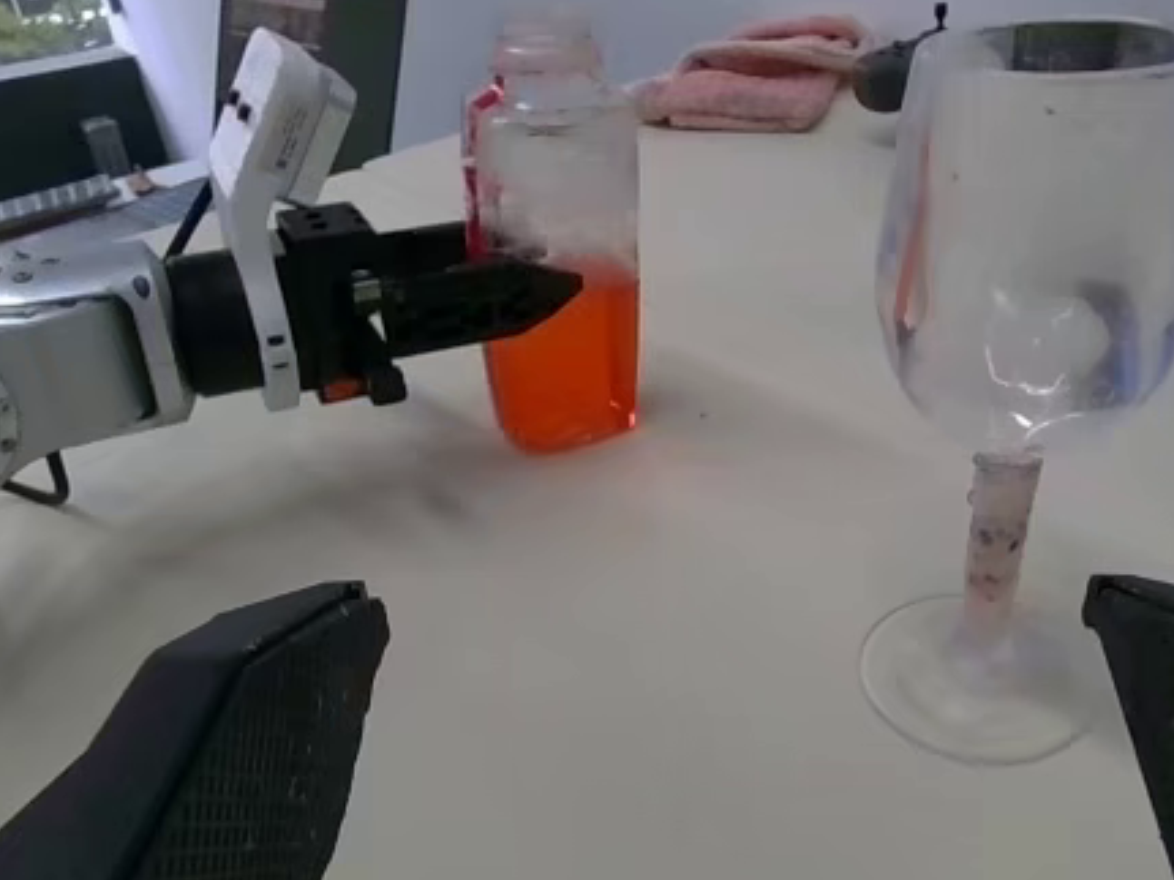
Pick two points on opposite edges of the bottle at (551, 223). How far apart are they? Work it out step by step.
Real size ≈ 15.7 cm
Endpoints: (548, 12), (555, 450)
Size in the image = √((555 - 548)² + (450 - 12)²) = 438 px
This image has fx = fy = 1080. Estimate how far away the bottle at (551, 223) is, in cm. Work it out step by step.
Depth = focal length × real size / size in the image = 1080 × 15.7 / 438 = 38.7 cm
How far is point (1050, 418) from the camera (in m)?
0.243
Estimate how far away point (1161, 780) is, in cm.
9.2
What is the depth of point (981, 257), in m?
0.225
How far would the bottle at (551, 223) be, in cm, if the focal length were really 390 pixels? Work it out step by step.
Depth = focal length × real size / size in the image = 390 × 15.7 / 438 = 14.0 cm
